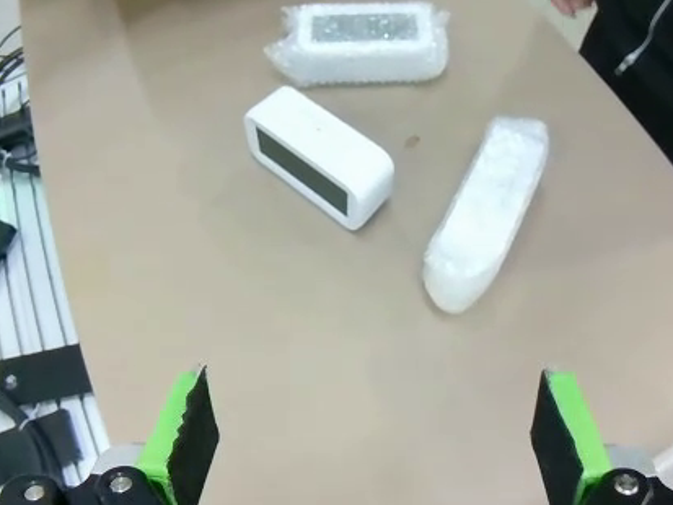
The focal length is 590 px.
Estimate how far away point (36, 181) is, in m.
0.729
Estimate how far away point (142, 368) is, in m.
0.463
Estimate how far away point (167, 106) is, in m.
0.598
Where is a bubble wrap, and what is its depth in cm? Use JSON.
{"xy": [470, 243], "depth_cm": 42.8}
